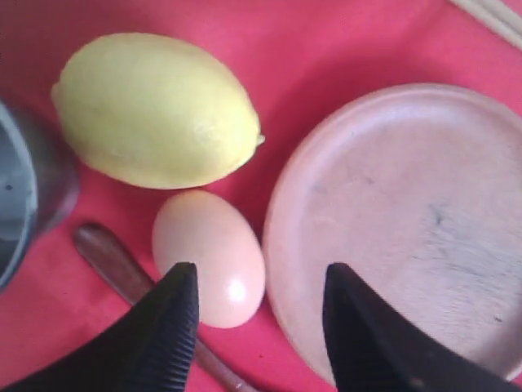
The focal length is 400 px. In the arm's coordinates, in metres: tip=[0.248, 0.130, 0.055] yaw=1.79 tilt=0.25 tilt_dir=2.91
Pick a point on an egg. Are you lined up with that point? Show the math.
Egg: at (210, 257)
Spot straight below the gripper: (252, 257)
Gap right in the image ~ -0.016 m
Gap up in the image ~ 0.002 m
Image right, in the arm's axes = (cos(yaw), sin(yaw)) = (cos(1.79), sin(1.79)) = (-0.217, 0.976)
Image up, in the arm's axes = (-sin(yaw), cos(yaw)) = (-0.976, -0.217)
Move = gap right * image right + gap up * image up = -0.016 * (-0.217, 0.976) + 0.002 * (-0.976, -0.217) = (0.002, -0.016) m
New position = tip + move = (0.248, 0.130) + (0.002, -0.016) = (0.250, 0.114) m
Length of the move = sqrt(0.002**2 + (-0.016)**2) = 0.016 m
Lined up (within 0.02 m)? 0.016 < 0.02, so yes
